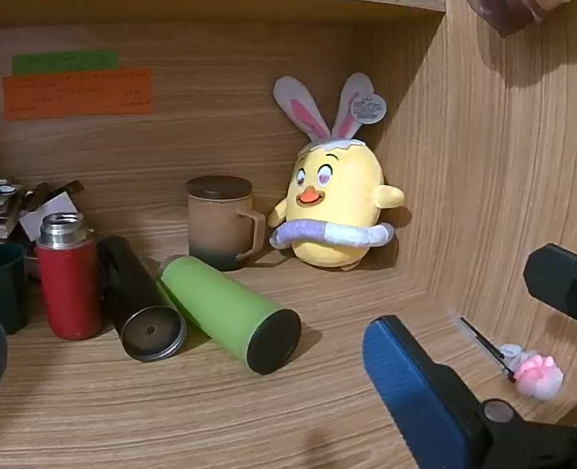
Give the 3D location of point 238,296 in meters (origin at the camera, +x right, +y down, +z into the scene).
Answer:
(-0.046, 0.059, 0.403)

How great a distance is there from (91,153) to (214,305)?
29.8 centimetres

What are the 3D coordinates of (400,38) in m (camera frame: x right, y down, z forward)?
(0.167, -0.262, 0.537)

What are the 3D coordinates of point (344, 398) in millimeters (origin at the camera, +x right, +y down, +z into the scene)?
(55, 145, 361)

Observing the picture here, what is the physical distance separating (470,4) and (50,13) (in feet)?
1.437

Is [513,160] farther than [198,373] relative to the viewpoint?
Yes

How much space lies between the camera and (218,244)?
22.18 inches

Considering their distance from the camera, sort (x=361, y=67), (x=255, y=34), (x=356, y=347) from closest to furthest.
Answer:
(x=356, y=347)
(x=255, y=34)
(x=361, y=67)

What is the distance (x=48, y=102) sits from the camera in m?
0.483

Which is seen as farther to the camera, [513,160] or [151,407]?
[513,160]

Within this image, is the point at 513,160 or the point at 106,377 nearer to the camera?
the point at 106,377

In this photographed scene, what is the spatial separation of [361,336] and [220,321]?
0.531 feet

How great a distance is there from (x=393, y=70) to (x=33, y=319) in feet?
1.860

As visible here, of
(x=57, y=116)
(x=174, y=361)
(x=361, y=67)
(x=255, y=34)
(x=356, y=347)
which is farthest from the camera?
(x=361, y=67)

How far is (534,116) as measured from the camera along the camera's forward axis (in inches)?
14.63

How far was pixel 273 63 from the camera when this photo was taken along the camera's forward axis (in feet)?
1.972

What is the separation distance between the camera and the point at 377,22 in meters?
0.563

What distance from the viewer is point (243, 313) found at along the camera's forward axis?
0.378 m

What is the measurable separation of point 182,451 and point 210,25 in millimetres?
525

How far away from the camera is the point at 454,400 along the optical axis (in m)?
0.081

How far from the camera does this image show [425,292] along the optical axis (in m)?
0.557

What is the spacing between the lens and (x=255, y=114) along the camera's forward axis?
24.34 inches

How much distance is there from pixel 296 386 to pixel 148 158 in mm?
378
